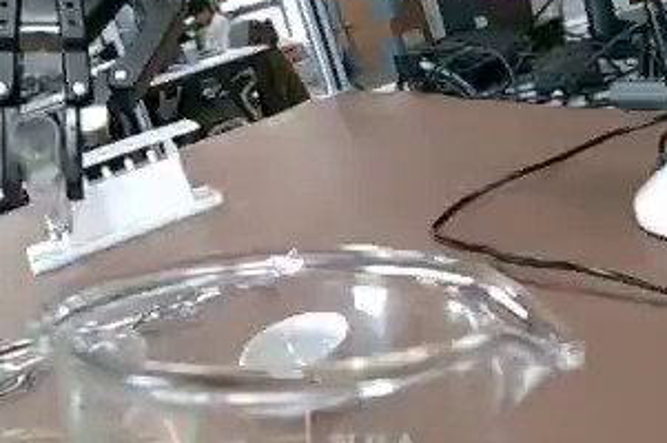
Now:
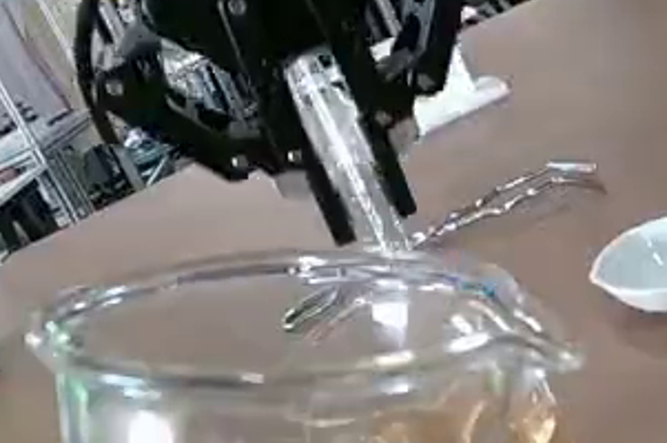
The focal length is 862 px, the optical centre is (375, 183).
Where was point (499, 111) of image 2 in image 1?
[213, 219]
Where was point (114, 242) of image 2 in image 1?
out of view
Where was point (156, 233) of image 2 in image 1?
out of view
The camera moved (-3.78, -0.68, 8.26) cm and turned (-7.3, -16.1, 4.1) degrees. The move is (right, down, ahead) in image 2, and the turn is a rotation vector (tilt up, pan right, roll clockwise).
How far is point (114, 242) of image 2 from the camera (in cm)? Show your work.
Match in image 1: out of view, so can't triangulate
Depth ≈ 110.8 cm
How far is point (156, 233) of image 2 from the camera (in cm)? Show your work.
Match in image 1: out of view, so can't triangulate
Depth ≈ 104.9 cm
